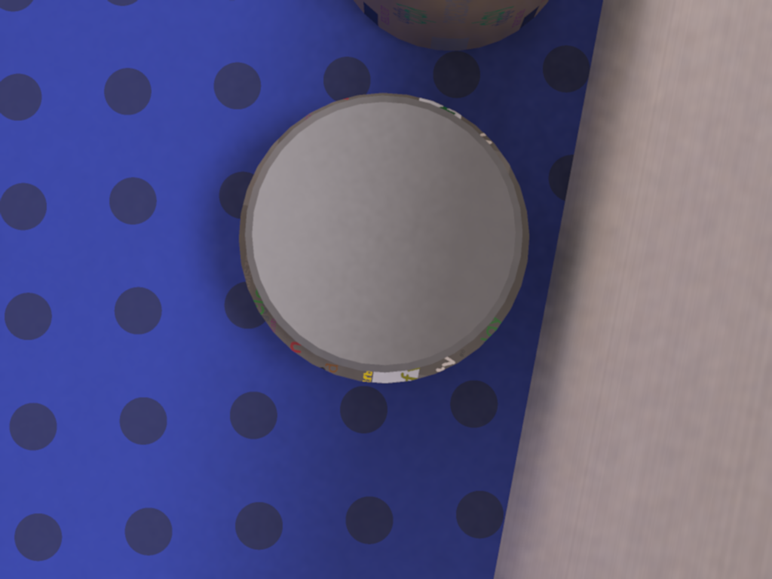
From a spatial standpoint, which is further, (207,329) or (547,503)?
(207,329)

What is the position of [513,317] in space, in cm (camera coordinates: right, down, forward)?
(4.0, 0.9, 55.8)

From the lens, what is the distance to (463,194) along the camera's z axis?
0.463m

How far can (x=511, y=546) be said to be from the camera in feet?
1.693

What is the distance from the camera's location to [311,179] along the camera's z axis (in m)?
0.464

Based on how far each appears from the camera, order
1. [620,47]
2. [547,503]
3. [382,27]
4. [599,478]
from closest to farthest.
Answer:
[599,478], [547,503], [620,47], [382,27]

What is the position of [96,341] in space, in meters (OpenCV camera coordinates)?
(-0.091, 0.017, 0.558)

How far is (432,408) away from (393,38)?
0.118 metres

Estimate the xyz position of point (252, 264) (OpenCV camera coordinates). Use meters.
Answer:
(-0.035, -0.007, 0.464)

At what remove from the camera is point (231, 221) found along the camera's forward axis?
559 mm

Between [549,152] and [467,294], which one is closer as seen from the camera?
[467,294]

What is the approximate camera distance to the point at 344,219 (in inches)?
18.24

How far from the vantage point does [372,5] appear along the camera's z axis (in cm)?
52.8

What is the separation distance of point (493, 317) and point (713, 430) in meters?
0.221

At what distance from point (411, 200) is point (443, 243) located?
0.56 inches

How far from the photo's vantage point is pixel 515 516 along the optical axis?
52.3 centimetres

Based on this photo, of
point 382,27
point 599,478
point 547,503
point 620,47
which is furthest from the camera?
point 382,27

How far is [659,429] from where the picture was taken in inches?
11.43

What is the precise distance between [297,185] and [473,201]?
0.046 metres

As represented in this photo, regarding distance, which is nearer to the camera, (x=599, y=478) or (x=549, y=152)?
(x=599, y=478)

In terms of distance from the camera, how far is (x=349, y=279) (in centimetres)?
46.3

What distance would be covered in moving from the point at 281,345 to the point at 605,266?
6.65 inches

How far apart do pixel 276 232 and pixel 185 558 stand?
0.461ft
